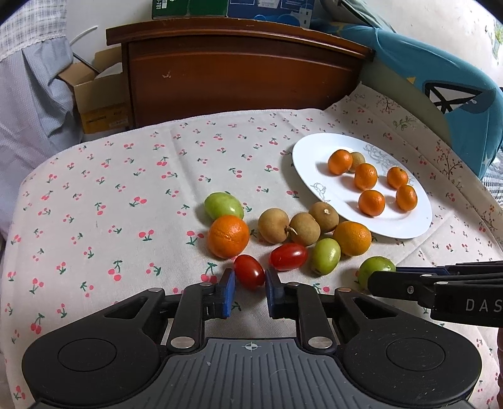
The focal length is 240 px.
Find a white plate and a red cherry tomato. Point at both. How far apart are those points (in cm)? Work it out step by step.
White plate: pixel (311, 152), depth: about 29.7 cm
Red cherry tomato: pixel (289, 256), depth: about 17.7 cm
Difference across the image: about 12.6 cm
Depth difference = 29.7 - 17.7 = 12.0 cm
Distance = sqrt(difference across the image^2 + depth difference^2) = sqrt(12.6^2 + 12.0^2) = 17.4 cm
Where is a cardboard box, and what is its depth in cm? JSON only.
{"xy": [102, 100], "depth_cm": 39.1}
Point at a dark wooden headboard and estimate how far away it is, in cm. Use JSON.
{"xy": [185, 67], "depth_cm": 31.4}
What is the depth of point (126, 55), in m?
0.266
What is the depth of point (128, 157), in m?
0.259
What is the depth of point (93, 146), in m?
0.262
